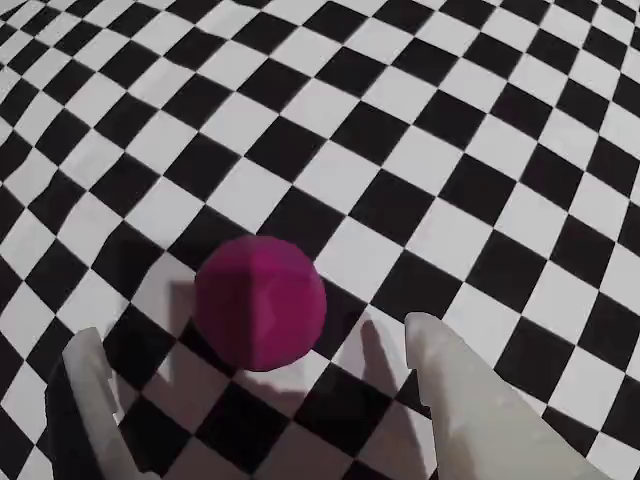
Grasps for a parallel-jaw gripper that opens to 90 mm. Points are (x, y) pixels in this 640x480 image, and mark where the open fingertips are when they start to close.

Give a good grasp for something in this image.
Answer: [[176, 364], [358, 276]]

